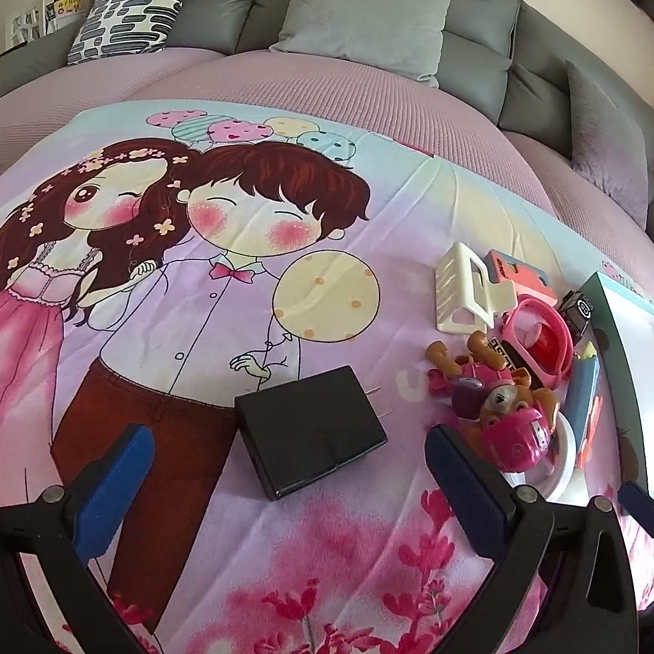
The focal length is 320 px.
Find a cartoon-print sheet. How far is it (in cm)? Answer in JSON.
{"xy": [164, 341], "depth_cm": 15.4}
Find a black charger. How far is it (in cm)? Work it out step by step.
Location: (310, 432)
Opposite edges: (289, 381), (329, 473)
Apparent size = √((329 - 289)² + (473 - 381)²) = 100 px
True size ≈ 3.9 cm
Distance from the camera = focal length · true size / apparent size = 320 · 3.9 / 100 = 12.5 cm
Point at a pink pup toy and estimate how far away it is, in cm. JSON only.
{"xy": [506, 416], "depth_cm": 10.8}
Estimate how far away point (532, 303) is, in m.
0.18
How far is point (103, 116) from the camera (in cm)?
28.0
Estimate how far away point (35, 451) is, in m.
0.11
